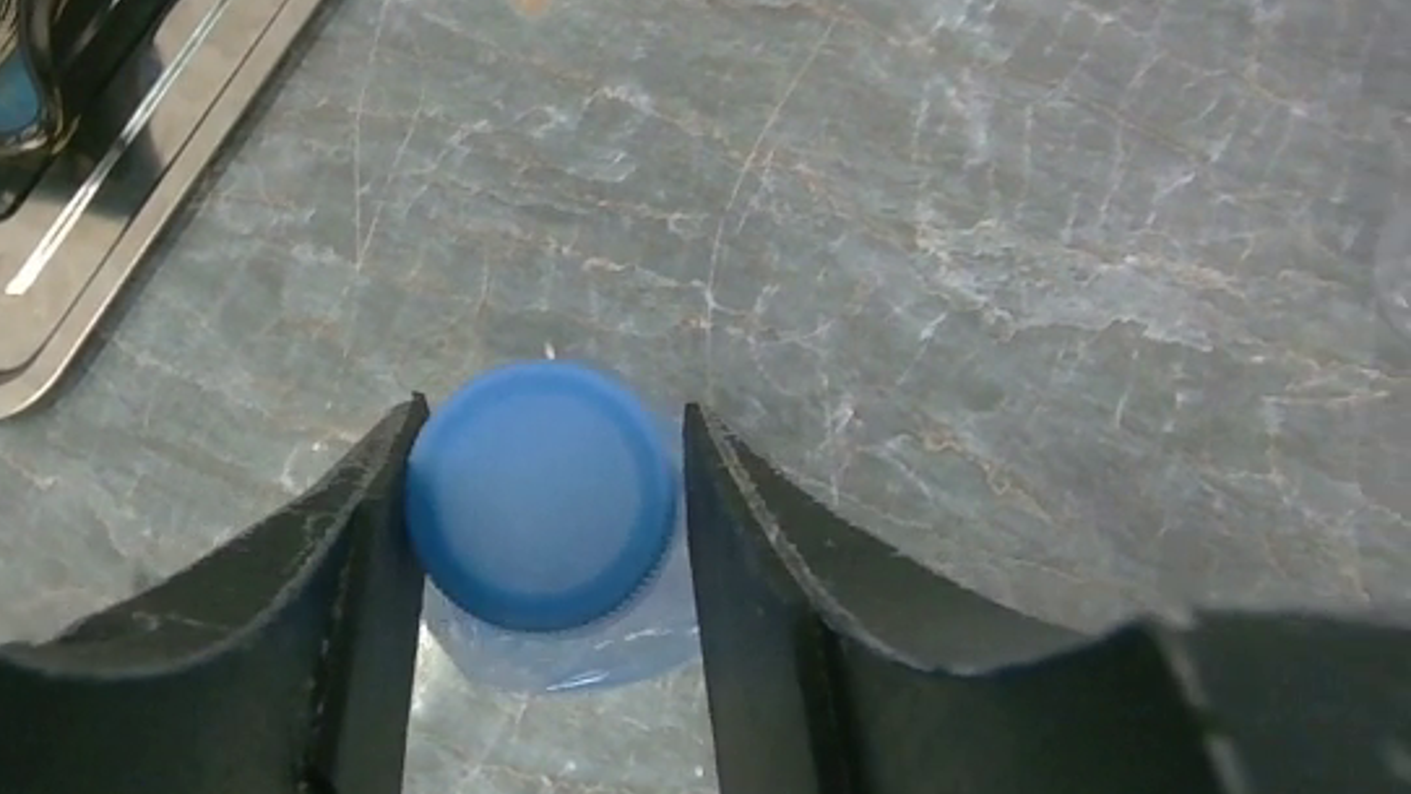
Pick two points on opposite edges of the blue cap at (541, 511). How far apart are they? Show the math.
True size ≈ 3.1 cm
Endpoints: (541, 363), (541, 631)
Apparent size = 631 − 363 = 268 px
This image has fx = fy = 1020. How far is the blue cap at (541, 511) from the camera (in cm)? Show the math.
Depth = focal length × true size ÷ apparent size = 1020 × 3.1 ÷ 268 = 11.8 cm
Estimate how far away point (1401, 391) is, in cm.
31.1
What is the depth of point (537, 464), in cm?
12.0
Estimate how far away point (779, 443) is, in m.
0.331
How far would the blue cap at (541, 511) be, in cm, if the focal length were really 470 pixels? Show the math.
Depth = focal length × true size ÷ apparent size = 470 × 3.1 ÷ 268 = 5.4 cm
